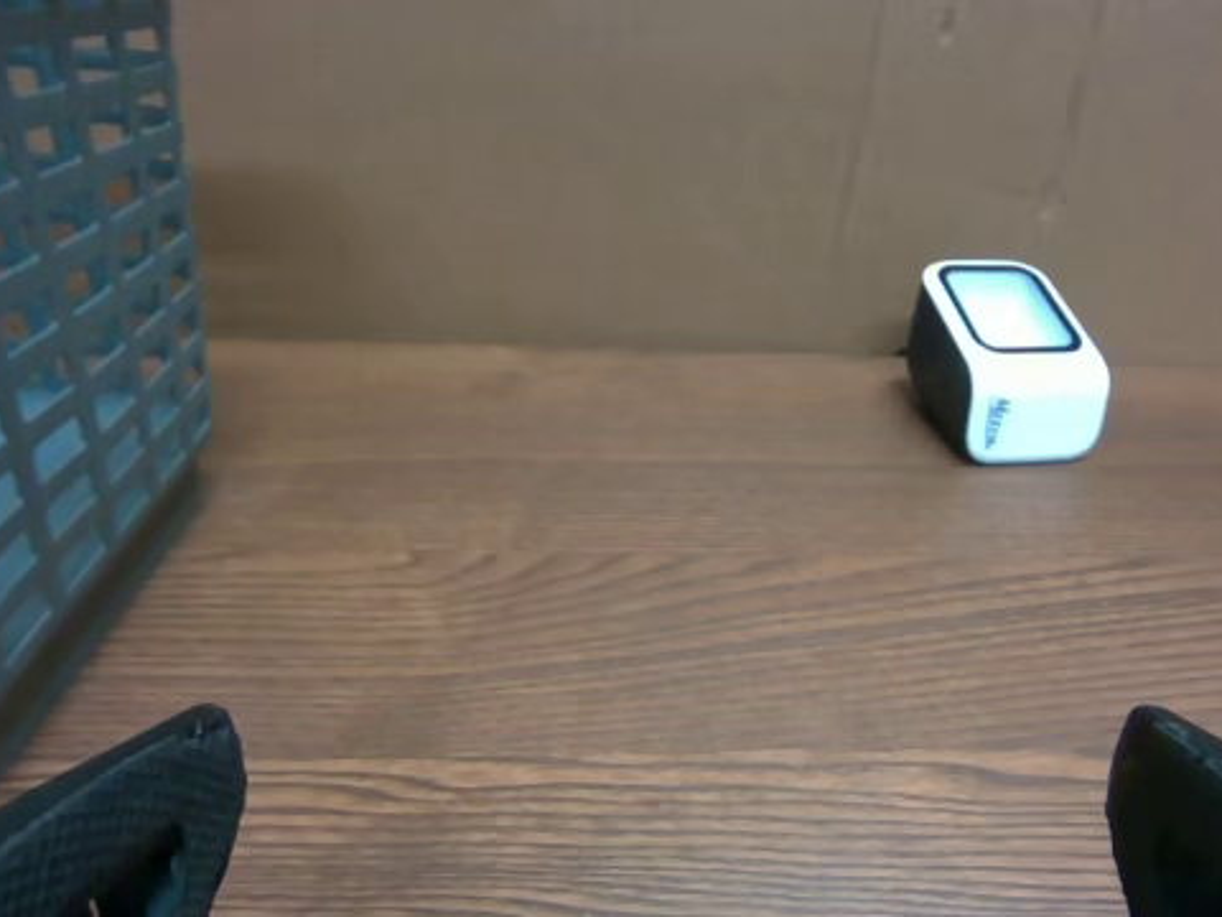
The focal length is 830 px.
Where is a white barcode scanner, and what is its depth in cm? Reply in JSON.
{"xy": [1006, 365], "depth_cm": 47.5}
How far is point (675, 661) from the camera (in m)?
0.341
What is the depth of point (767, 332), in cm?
62.6
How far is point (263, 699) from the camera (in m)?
0.312
